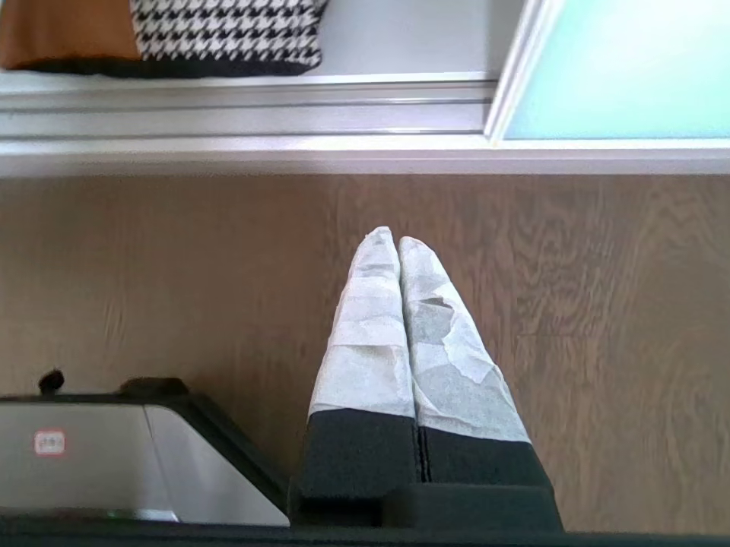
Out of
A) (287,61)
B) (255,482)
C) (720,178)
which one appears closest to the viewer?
(255,482)

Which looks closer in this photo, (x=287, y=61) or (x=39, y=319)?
(x=287, y=61)

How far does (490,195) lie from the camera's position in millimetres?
702

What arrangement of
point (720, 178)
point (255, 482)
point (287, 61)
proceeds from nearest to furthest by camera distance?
point (255, 482), point (287, 61), point (720, 178)

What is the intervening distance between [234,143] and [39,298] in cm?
39.7

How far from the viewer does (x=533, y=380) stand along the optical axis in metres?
0.672

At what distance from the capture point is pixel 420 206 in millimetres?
708

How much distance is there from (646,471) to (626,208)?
353mm

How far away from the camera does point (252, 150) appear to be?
2.196 feet

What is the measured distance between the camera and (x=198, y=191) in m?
0.737

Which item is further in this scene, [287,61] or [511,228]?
[511,228]

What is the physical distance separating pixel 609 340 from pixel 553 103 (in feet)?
1.113

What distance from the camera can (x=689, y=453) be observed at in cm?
65.2

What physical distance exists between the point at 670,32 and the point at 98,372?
791mm

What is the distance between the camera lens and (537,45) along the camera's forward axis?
0.402 m

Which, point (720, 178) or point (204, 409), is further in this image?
point (720, 178)

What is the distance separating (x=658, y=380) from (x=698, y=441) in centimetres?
9.2

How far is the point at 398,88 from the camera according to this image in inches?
25.67

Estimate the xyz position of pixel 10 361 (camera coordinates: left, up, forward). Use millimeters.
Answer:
(546, -135, 731)

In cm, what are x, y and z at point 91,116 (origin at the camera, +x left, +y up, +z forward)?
(39.3, 22.6, 68.8)

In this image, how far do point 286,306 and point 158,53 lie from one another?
0.364 meters

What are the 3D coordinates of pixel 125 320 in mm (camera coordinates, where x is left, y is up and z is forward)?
(360, -70, 723)

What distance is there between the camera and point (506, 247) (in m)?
0.692
